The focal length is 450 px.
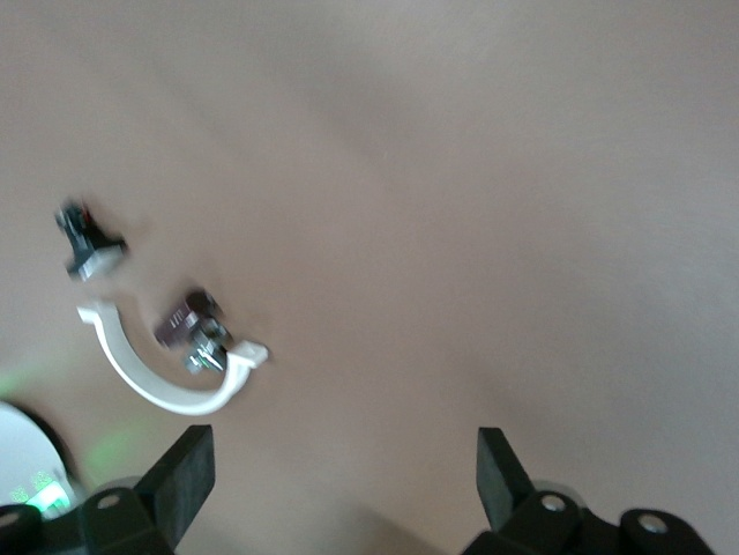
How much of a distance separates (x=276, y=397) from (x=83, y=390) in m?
0.260

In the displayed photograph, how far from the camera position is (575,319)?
31.8 cm

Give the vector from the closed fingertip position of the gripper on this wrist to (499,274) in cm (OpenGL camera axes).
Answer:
(10.1, 6.8, -15.8)

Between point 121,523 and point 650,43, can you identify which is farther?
point 650,43

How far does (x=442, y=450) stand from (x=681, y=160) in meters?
0.286

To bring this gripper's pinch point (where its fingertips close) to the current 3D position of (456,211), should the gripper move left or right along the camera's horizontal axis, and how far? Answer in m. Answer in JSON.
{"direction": "right", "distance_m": 0.069}

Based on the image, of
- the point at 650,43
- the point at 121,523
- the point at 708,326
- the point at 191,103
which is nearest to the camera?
the point at 121,523

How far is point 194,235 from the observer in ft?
1.279

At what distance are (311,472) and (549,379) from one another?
25.8cm

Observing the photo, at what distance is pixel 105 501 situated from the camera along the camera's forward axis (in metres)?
0.102

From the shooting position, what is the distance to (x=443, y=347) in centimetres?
35.8

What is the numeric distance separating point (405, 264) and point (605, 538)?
25.4 centimetres

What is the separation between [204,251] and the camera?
0.393 m

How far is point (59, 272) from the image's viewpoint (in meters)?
0.458

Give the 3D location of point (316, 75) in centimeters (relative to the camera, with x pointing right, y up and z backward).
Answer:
(-3.9, 14.3, -30.9)

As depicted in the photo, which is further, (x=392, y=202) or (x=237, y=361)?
(x=237, y=361)

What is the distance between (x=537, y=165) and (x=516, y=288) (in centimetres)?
8.7

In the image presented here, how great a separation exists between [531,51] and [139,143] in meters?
0.311

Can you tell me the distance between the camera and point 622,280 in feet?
0.980

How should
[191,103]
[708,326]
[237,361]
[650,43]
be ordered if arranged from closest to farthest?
[650,43]
[708,326]
[191,103]
[237,361]

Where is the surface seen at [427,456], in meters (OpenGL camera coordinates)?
(0.049, -0.157, -0.404)

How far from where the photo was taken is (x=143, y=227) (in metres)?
0.403

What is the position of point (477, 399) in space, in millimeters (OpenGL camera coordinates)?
(86, -96, -367)

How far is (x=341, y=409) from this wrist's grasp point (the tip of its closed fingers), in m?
0.256

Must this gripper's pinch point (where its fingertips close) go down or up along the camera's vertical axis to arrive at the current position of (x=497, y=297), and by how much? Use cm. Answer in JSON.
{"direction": "up", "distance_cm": 5.1}

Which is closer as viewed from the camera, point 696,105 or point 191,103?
point 696,105

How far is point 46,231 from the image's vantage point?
1.449 feet
